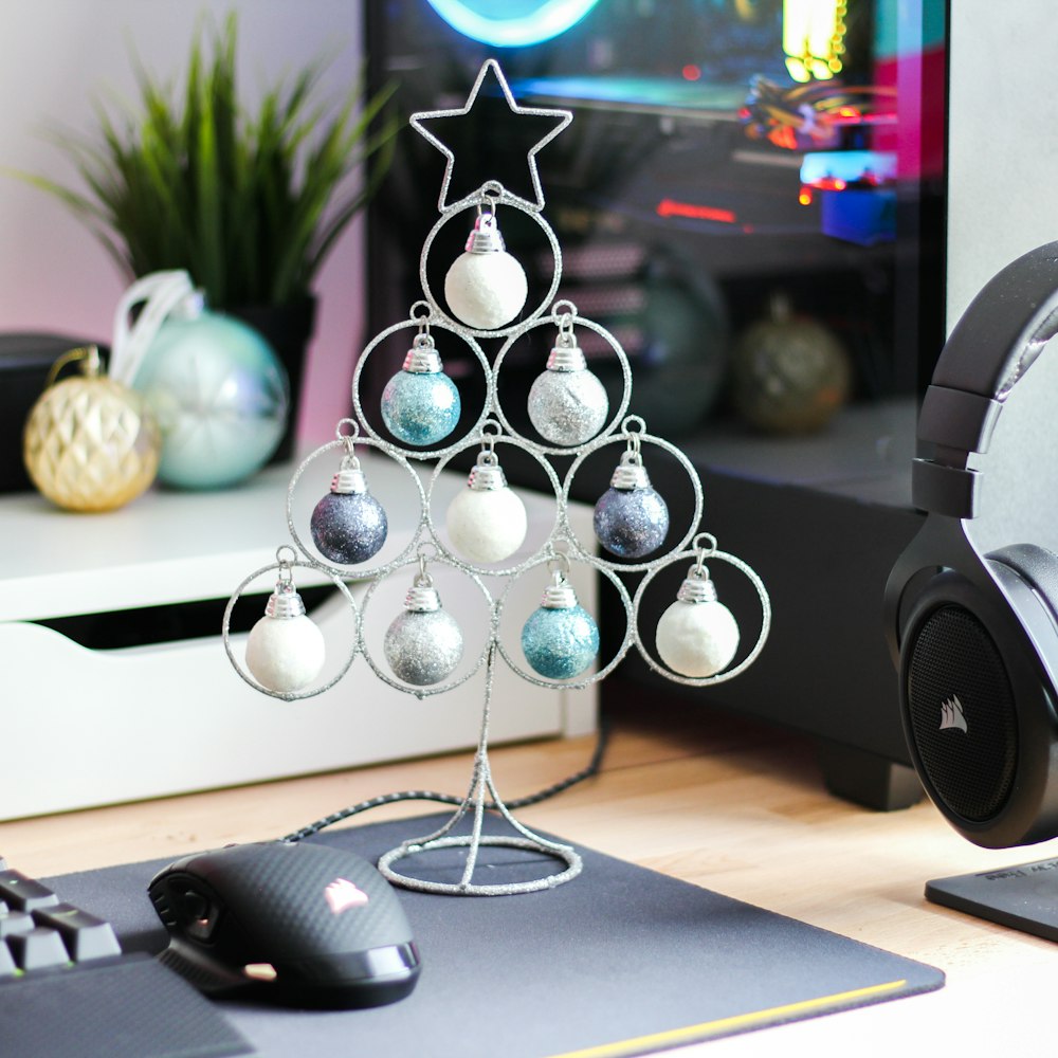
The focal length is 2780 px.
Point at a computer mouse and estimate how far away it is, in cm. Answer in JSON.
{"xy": [287, 926], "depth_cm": 101.0}
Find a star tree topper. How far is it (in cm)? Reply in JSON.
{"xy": [514, 108], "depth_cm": 109.3}
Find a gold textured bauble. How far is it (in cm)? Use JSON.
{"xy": [90, 439], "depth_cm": 136.0}
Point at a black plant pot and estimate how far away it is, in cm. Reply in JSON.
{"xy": [288, 350], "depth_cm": 149.3}
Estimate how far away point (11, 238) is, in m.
1.614
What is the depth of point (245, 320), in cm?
146.5
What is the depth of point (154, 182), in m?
1.458
